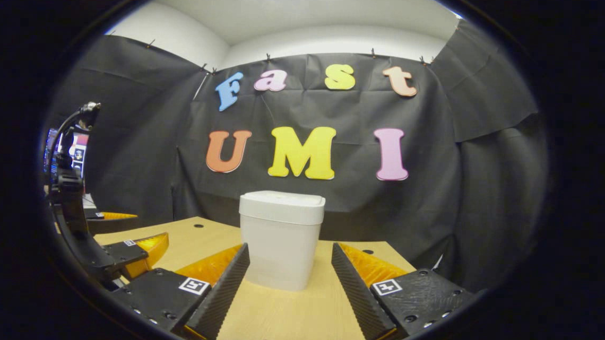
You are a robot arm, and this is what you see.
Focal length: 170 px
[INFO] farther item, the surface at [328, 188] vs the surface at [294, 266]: surface at [328, 188]
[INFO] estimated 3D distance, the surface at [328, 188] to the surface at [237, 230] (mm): 547
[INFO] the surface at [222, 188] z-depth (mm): 915
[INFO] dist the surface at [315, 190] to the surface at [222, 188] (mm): 540
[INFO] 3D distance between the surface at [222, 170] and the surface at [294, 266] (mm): 802
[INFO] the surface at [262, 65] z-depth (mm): 1052
